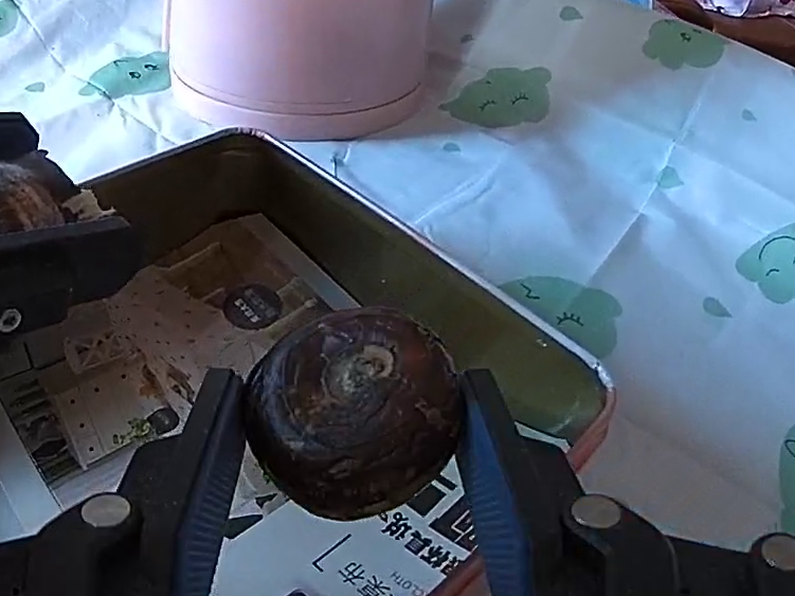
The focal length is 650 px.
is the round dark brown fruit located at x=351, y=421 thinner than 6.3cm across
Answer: yes
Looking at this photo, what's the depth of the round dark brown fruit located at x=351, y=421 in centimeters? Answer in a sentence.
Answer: Its depth is about 10.2cm.
